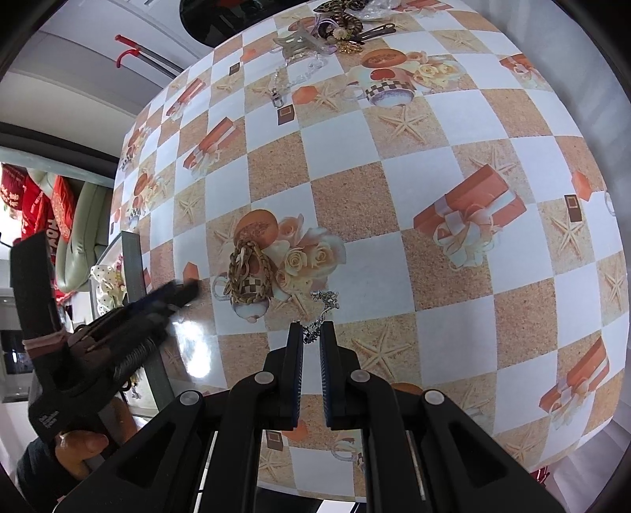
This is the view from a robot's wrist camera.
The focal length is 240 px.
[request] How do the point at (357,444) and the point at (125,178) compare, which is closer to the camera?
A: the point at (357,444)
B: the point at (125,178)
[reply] A
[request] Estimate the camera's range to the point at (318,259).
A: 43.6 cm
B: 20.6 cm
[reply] B
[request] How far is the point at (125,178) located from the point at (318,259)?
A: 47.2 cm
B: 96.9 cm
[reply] A
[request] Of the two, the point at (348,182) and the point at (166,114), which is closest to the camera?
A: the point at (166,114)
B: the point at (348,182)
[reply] B
